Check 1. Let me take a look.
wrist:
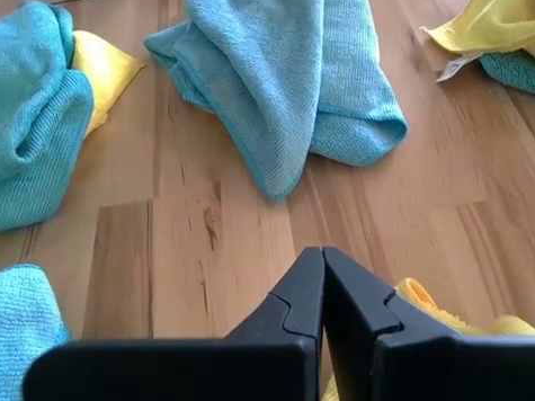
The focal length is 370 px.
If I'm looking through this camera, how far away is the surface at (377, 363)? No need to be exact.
about 0.06 meters
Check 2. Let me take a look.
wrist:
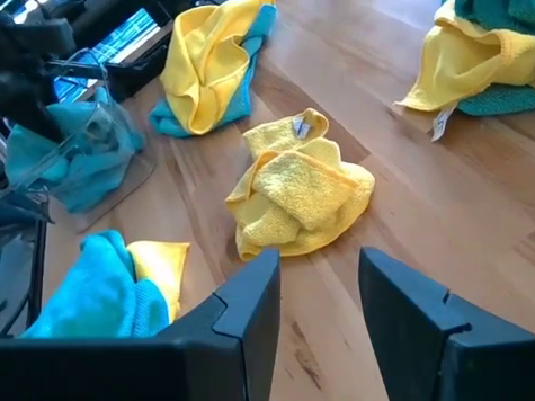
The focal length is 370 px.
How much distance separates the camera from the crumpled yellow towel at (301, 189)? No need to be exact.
about 0.29 meters
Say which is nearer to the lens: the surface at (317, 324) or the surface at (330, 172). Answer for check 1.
the surface at (317, 324)
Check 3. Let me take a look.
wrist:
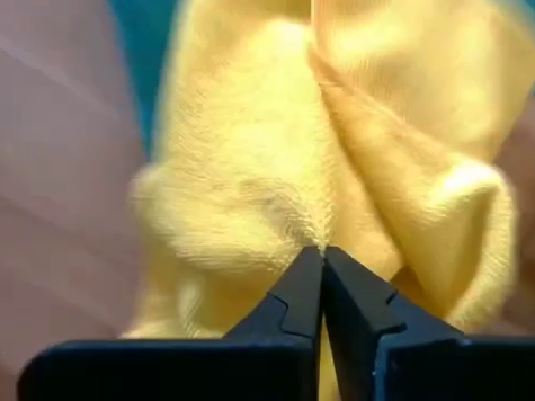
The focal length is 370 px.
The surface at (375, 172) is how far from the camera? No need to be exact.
about 0.14 meters
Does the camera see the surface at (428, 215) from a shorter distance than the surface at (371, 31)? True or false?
true
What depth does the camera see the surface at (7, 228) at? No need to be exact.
about 0.19 meters
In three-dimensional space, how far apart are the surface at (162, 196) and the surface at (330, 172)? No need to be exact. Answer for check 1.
about 0.12 meters
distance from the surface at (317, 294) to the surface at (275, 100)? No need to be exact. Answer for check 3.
about 0.09 meters
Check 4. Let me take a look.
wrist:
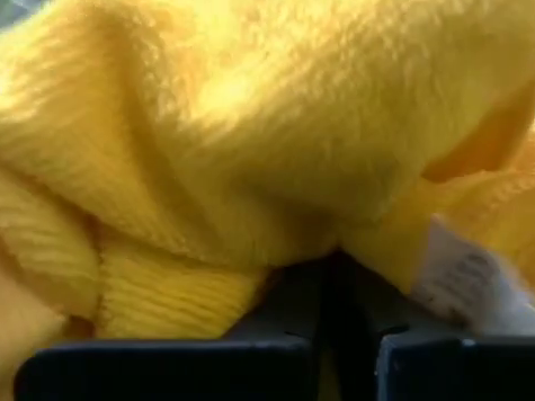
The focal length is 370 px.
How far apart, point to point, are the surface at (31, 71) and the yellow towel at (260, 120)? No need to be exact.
about 0.05 meters
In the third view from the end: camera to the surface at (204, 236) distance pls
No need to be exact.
about 0.38 meters
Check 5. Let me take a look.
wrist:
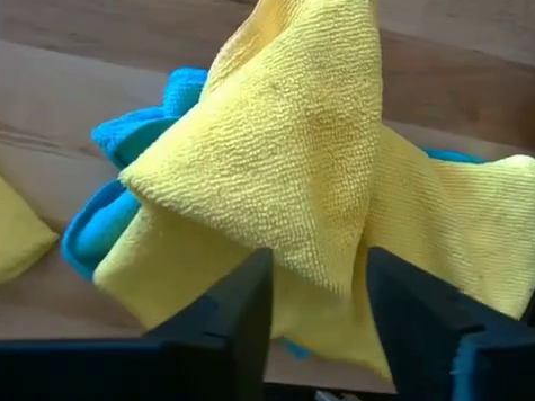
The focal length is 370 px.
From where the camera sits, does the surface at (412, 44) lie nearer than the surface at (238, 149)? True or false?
false
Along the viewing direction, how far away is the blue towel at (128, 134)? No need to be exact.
about 0.16 meters
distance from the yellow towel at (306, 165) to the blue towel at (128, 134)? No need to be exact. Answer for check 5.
about 0.08 meters
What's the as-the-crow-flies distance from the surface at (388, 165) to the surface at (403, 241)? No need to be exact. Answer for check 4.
about 0.02 meters
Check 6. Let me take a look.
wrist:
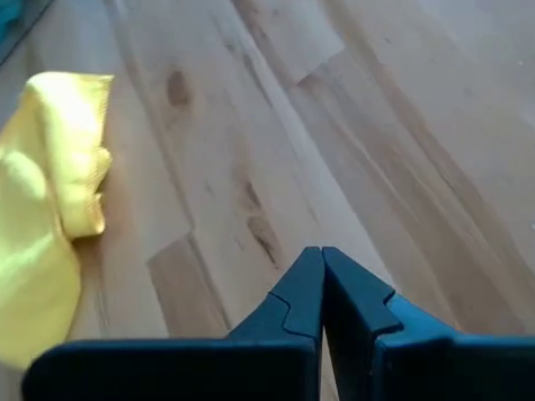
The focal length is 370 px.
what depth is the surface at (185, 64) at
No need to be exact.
about 0.27 meters
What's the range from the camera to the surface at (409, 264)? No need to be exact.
about 0.17 meters
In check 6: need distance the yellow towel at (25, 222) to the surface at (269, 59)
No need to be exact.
about 0.19 meters
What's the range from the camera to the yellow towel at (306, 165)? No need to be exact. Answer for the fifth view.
about 0.14 meters
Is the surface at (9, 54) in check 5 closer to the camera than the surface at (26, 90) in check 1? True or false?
true
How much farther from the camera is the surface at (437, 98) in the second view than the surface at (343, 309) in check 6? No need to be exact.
0.22 meters
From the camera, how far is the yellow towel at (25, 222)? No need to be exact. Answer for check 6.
about 0.25 meters
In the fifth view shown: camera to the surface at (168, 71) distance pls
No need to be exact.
about 0.19 meters
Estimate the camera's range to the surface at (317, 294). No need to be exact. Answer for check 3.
about 0.07 meters
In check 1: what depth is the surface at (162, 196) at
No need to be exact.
about 0.26 meters
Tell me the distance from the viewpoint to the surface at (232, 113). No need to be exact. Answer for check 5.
about 0.14 meters
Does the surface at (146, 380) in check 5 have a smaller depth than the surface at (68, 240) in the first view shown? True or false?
true
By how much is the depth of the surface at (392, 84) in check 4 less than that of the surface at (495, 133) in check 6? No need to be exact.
0.09 meters
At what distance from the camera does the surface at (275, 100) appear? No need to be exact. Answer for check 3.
about 0.15 meters
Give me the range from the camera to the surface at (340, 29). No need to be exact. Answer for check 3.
about 0.16 meters
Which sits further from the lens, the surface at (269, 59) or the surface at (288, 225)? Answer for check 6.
the surface at (269, 59)
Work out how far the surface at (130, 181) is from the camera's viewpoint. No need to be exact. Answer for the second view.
about 0.50 meters
